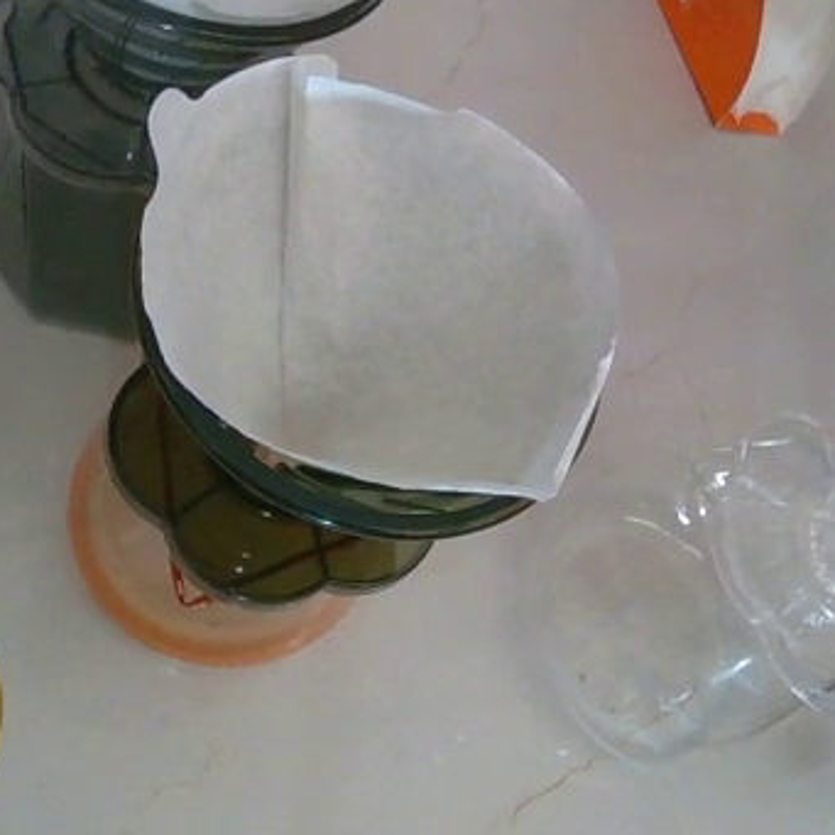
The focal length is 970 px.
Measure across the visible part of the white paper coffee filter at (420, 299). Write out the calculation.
Physical size ≈ 9.8 cm
Edge pixels: (152, 201), (607, 368)
Size in pixels = sqrt((607 - 152)^2 + (368 - 201)^2) = 485 px
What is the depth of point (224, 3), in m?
0.211
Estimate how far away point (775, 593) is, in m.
0.277
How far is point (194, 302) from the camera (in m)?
0.195
